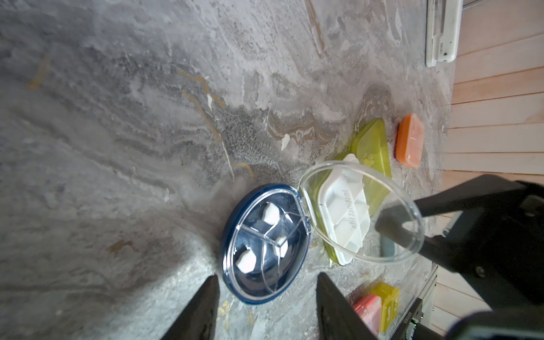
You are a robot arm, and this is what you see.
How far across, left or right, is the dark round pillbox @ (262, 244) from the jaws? Left 0.3 cm
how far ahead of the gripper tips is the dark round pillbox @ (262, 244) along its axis 3.2 cm
